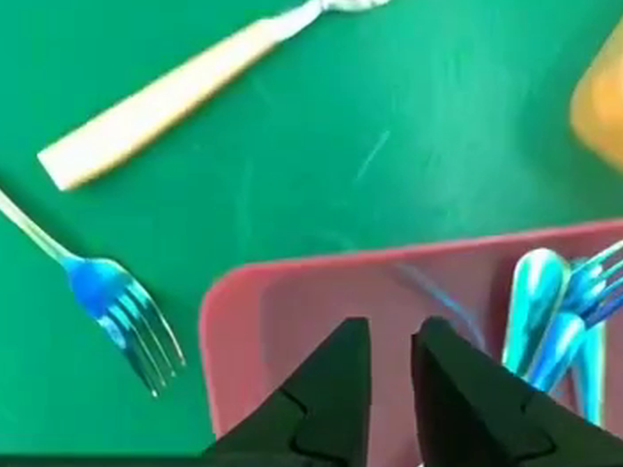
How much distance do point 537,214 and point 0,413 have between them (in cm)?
25.2

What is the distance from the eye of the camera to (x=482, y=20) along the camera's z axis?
0.244m

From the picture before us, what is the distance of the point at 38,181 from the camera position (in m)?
0.257

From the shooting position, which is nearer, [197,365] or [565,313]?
[565,313]

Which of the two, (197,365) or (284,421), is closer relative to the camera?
(284,421)

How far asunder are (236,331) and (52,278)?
0.085 m

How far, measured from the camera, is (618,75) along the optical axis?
0.749ft

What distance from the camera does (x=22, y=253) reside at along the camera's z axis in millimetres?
258

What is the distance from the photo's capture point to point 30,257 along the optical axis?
0.257 meters

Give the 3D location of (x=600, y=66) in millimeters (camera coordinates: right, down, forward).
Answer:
(122, -70, 236)

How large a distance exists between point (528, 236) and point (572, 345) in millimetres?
47

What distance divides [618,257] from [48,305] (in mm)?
244

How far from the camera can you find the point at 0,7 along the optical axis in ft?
0.840

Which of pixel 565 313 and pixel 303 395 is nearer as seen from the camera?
pixel 303 395

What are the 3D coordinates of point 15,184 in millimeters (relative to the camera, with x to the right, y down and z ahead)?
(-130, -21, 257)

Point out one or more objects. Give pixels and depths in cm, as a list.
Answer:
- pink tray (292, 285): 24.9 cm

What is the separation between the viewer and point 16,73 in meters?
0.256

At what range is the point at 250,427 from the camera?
0.213ft
